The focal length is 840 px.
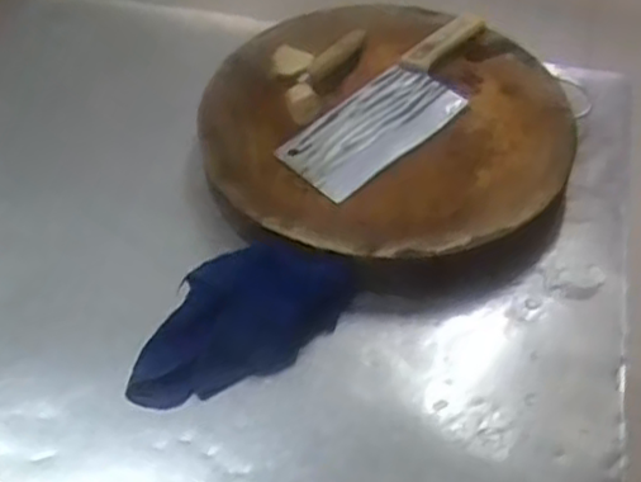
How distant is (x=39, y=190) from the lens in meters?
0.885

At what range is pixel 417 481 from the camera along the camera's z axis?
66.8 centimetres

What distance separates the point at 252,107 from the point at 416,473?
0.434 metres

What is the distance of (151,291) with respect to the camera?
2.625ft

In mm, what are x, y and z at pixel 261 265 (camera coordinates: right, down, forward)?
(-53, 22, 756)

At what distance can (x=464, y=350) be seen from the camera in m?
0.766

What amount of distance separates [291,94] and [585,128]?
1.129 feet

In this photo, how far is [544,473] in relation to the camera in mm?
665

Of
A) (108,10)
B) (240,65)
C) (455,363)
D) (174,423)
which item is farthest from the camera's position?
(108,10)

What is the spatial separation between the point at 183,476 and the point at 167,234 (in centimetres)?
27.7

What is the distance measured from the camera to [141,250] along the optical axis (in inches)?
33.19

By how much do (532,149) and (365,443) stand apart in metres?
0.371

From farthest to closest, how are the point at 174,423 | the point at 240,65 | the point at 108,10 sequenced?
the point at 108,10 > the point at 240,65 > the point at 174,423

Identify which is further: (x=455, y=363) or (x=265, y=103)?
(x=265, y=103)

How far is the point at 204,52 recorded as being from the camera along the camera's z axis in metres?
1.123

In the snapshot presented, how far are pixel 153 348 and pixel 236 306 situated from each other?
0.078 metres

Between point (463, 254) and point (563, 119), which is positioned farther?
point (563, 119)

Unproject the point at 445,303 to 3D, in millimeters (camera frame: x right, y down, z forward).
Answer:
(118, 59, 787)

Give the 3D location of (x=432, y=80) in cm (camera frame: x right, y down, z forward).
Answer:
(12.2, -17.5, 90.6)

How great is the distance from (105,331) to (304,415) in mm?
198

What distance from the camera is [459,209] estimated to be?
801mm

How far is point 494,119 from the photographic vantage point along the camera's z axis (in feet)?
2.915

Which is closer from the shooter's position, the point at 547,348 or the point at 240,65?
the point at 547,348
